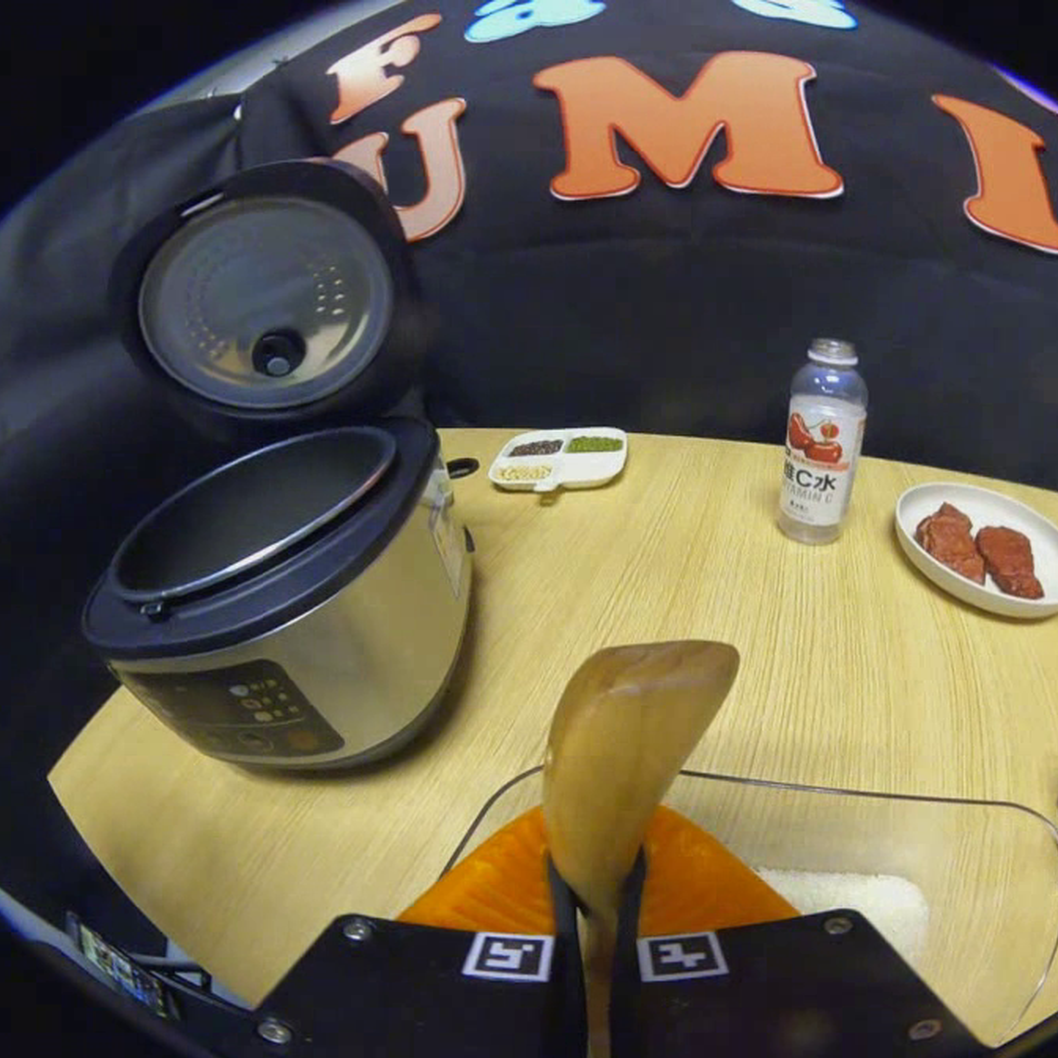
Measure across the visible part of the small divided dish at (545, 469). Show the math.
Real size: about 16.6 cm
Edges: (491, 464), (626, 455)
Size in the image = sqrt((626 - 491)^2 + (464 - 455)^2) = 135 px
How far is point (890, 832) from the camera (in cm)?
20.6
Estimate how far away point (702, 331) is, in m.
0.57
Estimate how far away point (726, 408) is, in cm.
63.5
